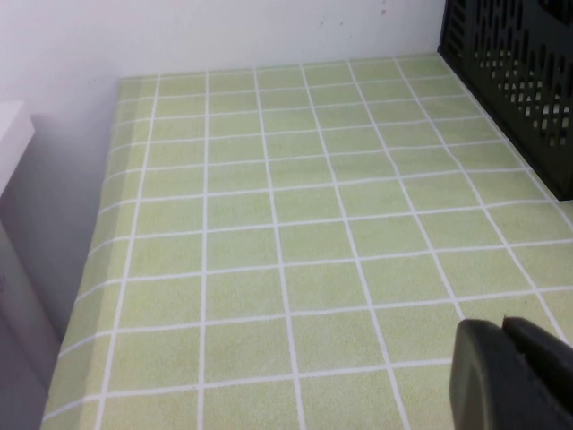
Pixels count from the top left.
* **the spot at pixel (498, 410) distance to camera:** 8.0 cm
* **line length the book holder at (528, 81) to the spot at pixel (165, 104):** 30.9 cm
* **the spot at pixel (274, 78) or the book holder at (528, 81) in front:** the book holder at (528, 81)
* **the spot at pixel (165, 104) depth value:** 50.6 cm
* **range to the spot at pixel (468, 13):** 50.2 cm
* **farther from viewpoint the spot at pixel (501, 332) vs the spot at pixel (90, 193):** the spot at pixel (90, 193)
